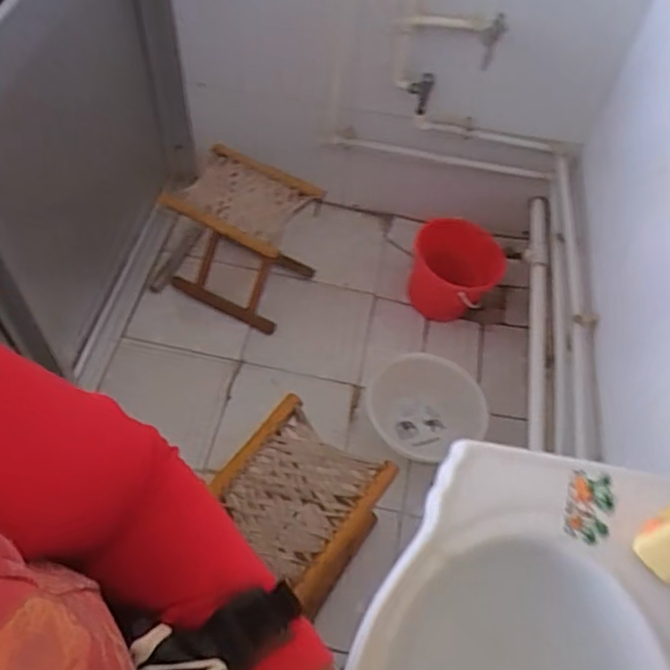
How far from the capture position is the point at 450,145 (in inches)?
71.52

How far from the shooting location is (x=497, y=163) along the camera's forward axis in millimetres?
1834

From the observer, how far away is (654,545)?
2.051 feet

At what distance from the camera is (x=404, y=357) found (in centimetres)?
168.5

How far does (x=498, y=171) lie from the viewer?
1854mm

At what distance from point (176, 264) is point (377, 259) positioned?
583mm

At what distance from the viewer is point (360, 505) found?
1144 mm

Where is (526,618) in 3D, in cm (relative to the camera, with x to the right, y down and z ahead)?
(19.5, 28.9, 66.1)

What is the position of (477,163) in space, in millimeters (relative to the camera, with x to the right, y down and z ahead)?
(407, -491, 1853)

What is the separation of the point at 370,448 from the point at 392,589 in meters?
0.929

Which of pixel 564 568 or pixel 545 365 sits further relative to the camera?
pixel 545 365

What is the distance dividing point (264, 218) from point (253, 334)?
338 mm

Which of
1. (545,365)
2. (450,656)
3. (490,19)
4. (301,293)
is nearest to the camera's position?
(450,656)

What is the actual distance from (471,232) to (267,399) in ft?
2.353

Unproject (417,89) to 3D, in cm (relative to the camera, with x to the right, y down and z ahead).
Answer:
(21.2, -63.3, 167.3)

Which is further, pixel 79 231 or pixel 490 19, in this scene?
pixel 79 231

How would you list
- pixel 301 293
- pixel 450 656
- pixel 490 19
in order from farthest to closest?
pixel 301 293, pixel 490 19, pixel 450 656

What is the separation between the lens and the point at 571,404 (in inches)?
63.50

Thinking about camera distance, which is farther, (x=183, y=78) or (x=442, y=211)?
(x=442, y=211)

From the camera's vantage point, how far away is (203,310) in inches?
71.07

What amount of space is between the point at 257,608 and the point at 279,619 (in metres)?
0.014

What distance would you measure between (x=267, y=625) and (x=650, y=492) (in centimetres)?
52.4

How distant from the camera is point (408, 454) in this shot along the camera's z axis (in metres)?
1.567
